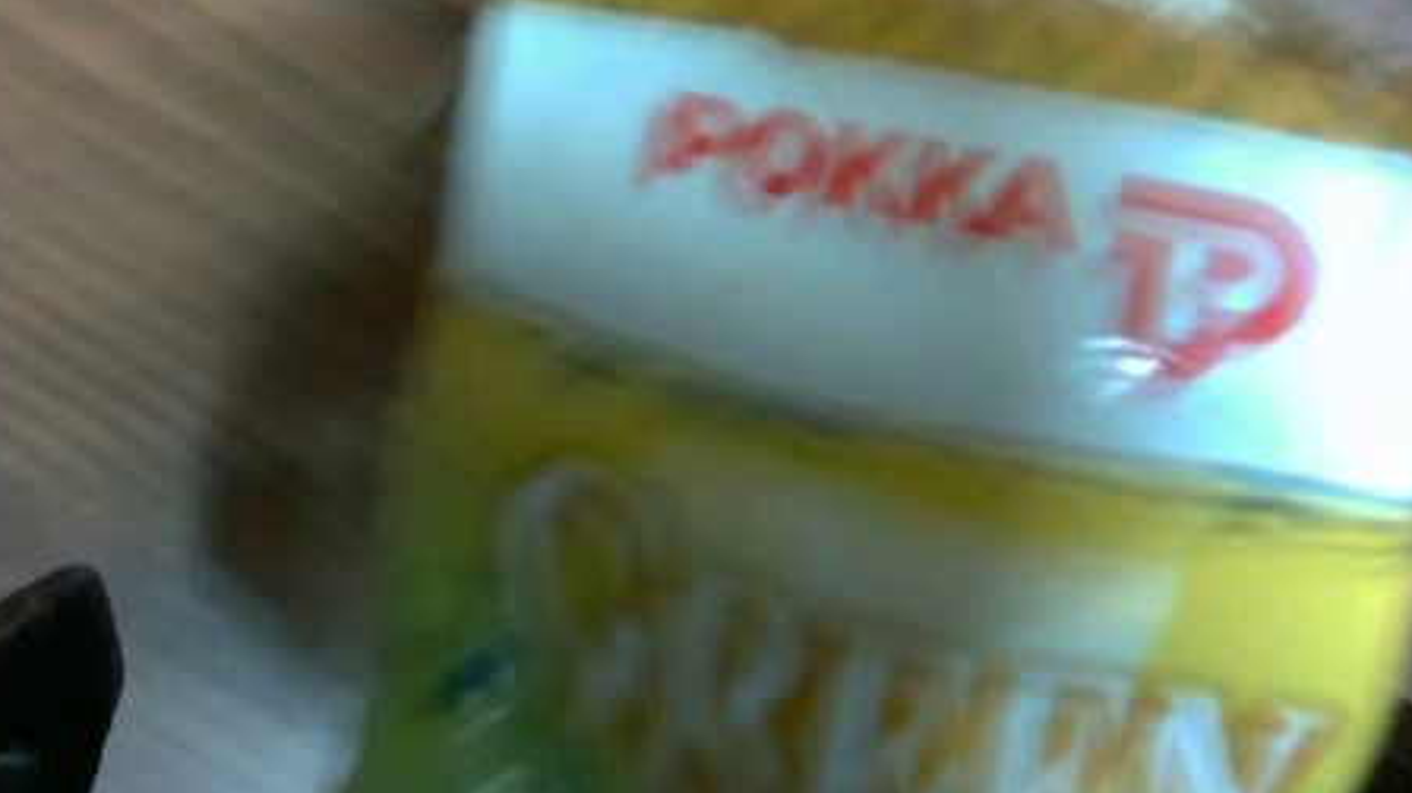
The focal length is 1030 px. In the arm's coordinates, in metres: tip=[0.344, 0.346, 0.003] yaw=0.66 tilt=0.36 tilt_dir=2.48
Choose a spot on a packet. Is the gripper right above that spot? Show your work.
Packet: at (977, 257)
Where the gripper would land: (604, 627)
Error right in the image: about 0.026 m
Error up in the image: about 0.037 m
Image right, in the arm's axes = (cos(yaw), sin(yaw)) = (cos(0.66), sin(0.66)) = (0.790, 0.613)
Image up, in the arm's axes = (-sin(yaw), cos(yaw)) = (-0.613, 0.790)
Move = error right * image right + error up * image up = 0.026 * (0.790, 0.613) + 0.037 * (-0.613, 0.790) = (-0.002, 0.045) m
Goal = tip + move = (0.344, 0.346) + (-0.002, 0.045) = (0.342, 0.391) m
Distance to move = sqrt((-0.002)^2 + 0.045^2) = 0.045 m
Lined up (within 0.02 m)? 0.045 >= 0.02, so no
